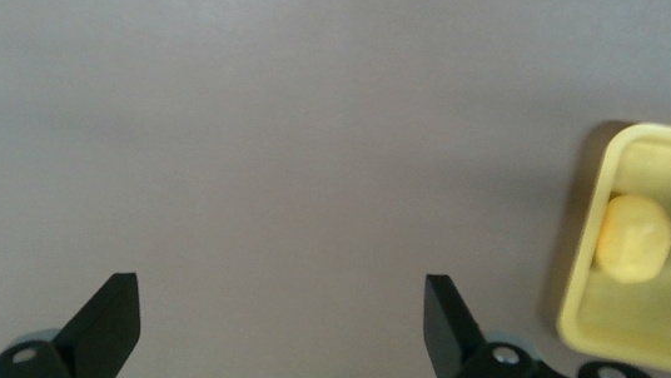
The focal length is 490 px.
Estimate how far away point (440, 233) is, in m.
0.57
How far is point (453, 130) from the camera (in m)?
0.55
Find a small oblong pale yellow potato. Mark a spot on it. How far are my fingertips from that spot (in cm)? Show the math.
Where the fingertips would meet: at (282, 306), depth ≈ 16.4 cm
Small oblong pale yellow potato: at (636, 237), depth ≈ 49.3 cm
Forward = object depth - fingertip depth = 49.3 - 16.4 = 32.9 cm
Right of the fingertips ≈ 34.2 cm
Down from the fingertips ≈ 5.5 cm
Straight-line distance = sqrt(forward^2 + right^2 + down^2) = sqrt(32.9^2 + 34.2^2 + 5.5^2) = 47.8 cm
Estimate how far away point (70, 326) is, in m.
0.12
